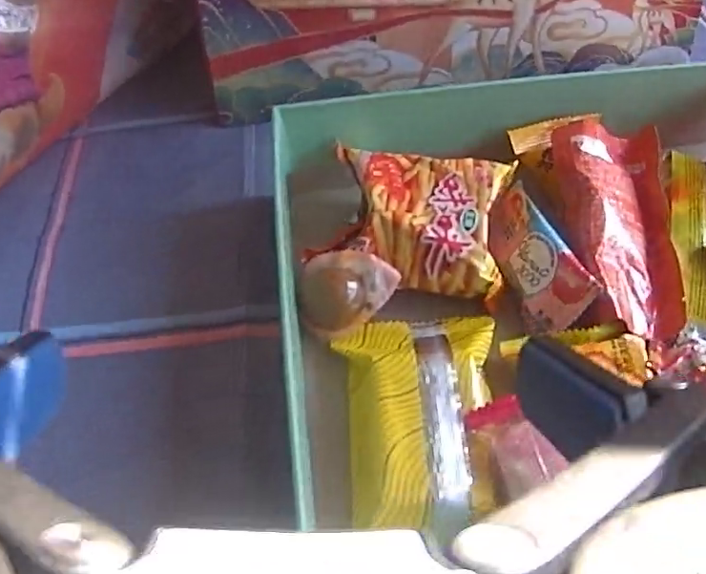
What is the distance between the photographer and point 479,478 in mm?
244

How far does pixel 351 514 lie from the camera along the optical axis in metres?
0.256

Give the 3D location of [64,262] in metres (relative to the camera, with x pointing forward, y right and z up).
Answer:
(0.355, -0.152, 0.010)

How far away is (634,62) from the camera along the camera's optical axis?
42.7cm

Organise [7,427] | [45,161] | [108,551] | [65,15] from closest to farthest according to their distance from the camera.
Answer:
[108,551] → [7,427] → [65,15] → [45,161]

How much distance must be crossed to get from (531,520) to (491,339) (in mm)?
236

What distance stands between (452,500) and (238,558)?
190 mm

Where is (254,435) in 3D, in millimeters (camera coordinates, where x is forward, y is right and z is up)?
(289, -40, -62)

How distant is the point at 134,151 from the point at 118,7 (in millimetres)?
90

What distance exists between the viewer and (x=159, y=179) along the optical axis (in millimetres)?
393

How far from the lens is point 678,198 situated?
0.325m

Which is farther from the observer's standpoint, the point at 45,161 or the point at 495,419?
the point at 45,161

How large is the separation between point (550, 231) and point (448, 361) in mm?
74

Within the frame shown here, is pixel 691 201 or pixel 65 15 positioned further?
pixel 65 15

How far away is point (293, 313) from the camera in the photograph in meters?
0.266

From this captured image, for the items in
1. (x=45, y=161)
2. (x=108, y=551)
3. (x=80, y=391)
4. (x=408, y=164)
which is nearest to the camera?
(x=108, y=551)

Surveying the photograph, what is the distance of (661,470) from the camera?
3.17 inches

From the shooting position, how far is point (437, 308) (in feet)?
1.056

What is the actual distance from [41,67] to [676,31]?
0.402 metres

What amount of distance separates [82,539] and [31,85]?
37.2 cm

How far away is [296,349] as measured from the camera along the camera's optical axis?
0.255 meters

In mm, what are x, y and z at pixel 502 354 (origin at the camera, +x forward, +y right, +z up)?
(290, 62, -29)

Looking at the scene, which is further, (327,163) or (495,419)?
(327,163)
